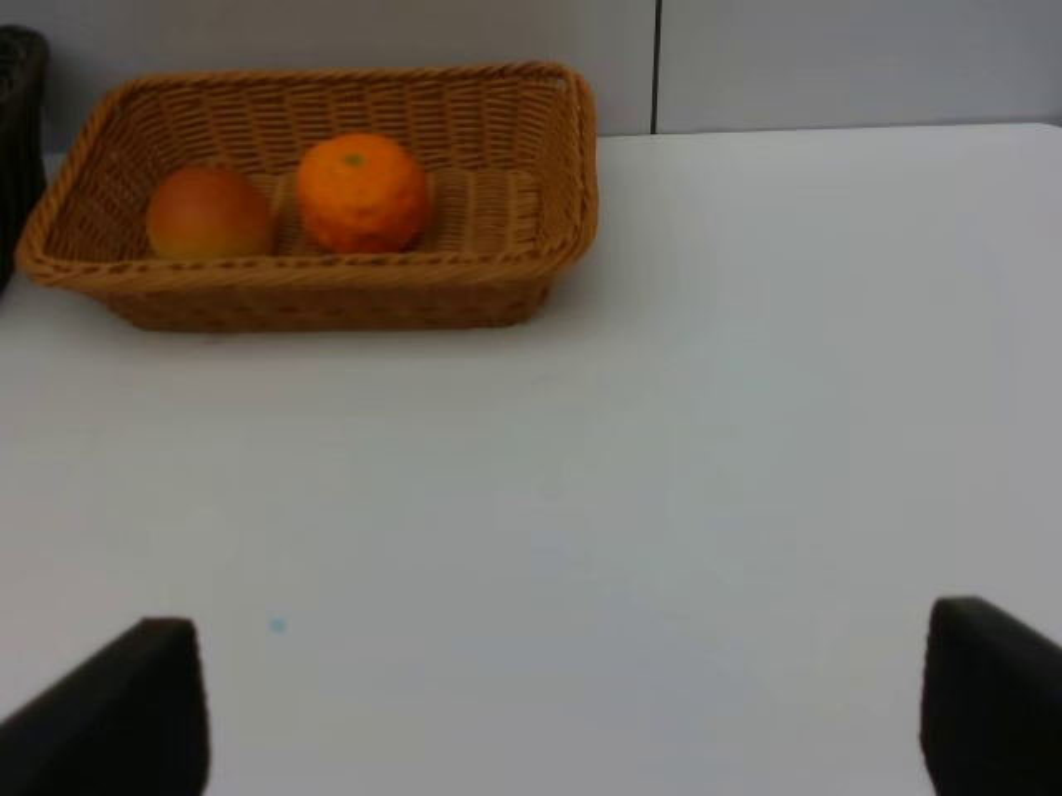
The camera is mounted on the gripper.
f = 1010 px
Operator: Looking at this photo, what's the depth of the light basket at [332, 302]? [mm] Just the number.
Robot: 534
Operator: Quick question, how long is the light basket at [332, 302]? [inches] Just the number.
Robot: 12.0
